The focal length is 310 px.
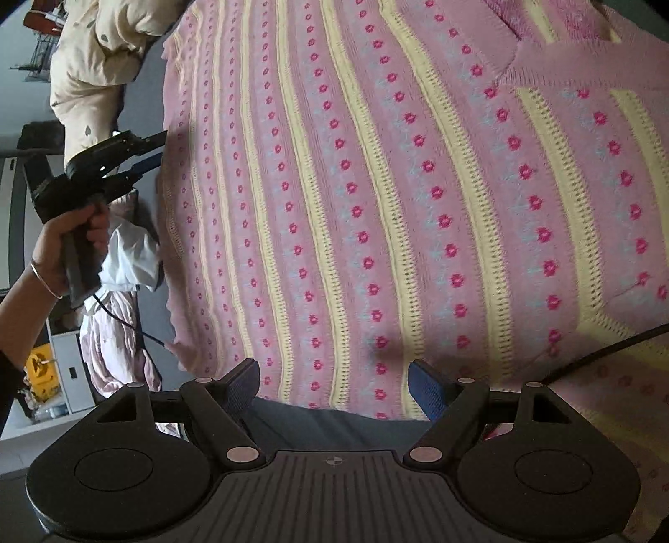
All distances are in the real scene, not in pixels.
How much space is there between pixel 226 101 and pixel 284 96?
0.086 m

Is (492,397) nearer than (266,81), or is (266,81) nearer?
(492,397)

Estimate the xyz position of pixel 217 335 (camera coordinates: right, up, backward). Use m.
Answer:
(-0.118, -0.045, -0.300)

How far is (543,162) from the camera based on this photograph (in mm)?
123

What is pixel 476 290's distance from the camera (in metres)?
0.156

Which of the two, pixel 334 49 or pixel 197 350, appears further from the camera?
pixel 197 350

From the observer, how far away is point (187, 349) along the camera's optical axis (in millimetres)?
348

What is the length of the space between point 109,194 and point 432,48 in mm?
373

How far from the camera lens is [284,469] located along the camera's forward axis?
0.175ft

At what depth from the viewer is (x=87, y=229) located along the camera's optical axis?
0.260 metres

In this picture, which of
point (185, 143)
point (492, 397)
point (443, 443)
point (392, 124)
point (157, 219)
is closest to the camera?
point (443, 443)

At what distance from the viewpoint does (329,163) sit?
7.95 inches

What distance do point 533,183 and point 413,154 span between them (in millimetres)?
71

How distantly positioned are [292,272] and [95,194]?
268 mm

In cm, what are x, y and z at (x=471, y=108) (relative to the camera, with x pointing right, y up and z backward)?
(7.7, 10.2, -14.1)

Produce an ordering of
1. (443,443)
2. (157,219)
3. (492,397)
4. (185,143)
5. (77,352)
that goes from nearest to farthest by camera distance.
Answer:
(443,443) → (492,397) → (185,143) → (157,219) → (77,352)

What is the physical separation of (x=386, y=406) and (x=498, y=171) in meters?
0.156

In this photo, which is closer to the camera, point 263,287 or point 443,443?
point 443,443

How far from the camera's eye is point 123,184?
32.4 cm

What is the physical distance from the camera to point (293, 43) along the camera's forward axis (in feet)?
0.664

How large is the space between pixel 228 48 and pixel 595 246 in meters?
0.370

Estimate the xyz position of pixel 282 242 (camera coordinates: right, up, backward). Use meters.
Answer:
(-0.039, 0.037, -0.234)

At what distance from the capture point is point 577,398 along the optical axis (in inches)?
4.70
